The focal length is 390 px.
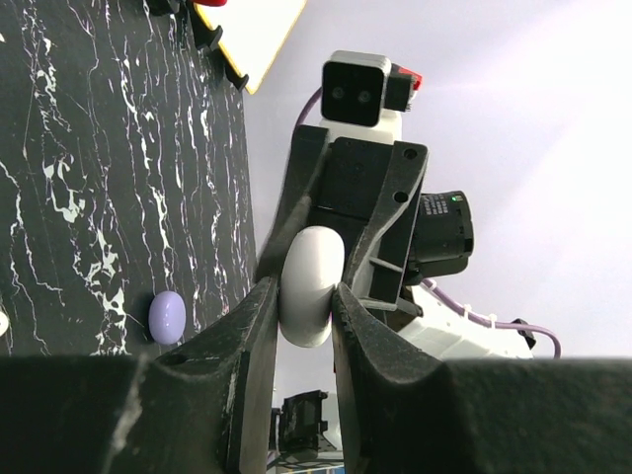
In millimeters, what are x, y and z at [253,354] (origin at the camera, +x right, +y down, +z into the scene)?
(-12, 25, 84)

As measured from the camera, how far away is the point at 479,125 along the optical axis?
29.65 inches

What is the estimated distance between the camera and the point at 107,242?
294mm

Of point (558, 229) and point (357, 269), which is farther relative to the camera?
point (558, 229)

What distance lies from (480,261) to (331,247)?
72.9cm

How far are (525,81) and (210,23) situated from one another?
23.48 inches

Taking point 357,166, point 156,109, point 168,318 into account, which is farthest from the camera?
point 156,109

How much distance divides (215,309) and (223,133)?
278 mm

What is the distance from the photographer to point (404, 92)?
24.9 centimetres

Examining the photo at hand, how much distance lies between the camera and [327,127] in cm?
24.4

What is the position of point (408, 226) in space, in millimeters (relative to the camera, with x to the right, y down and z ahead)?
(59, -8, 230)

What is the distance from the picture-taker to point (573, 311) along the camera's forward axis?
78.7 cm

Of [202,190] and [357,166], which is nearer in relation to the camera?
[357,166]

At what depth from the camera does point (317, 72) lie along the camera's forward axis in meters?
0.77

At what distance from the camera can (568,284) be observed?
779 mm

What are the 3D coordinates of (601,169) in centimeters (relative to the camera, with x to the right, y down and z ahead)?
(56.7, -13.6, 74.0)

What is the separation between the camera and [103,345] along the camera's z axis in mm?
282

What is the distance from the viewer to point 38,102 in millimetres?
232

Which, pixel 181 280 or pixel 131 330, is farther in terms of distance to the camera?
pixel 181 280

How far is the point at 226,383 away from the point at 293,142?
0.20m

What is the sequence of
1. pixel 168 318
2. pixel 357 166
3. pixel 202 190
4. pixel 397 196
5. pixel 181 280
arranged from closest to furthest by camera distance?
pixel 397 196 → pixel 357 166 → pixel 168 318 → pixel 181 280 → pixel 202 190

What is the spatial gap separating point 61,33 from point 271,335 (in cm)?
26.5

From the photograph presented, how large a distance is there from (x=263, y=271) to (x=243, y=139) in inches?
24.14
